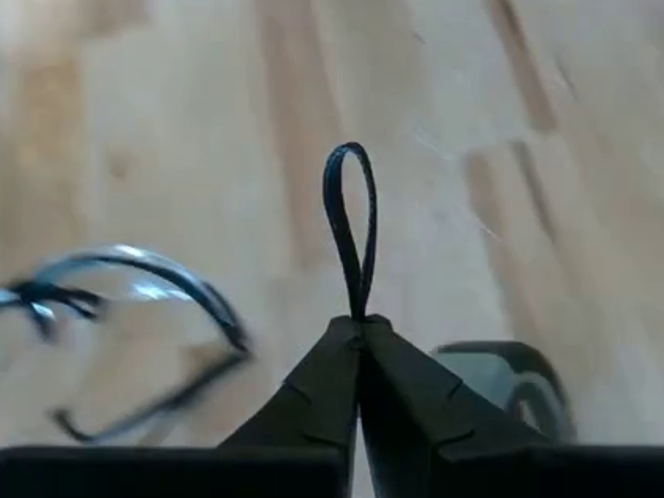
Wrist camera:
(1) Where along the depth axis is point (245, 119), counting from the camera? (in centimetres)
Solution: 24 cm, roughly.
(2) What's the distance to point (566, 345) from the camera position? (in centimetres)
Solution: Close to 19 cm.
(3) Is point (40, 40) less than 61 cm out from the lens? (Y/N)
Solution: Y
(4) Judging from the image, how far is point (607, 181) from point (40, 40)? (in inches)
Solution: Just about 12 in.
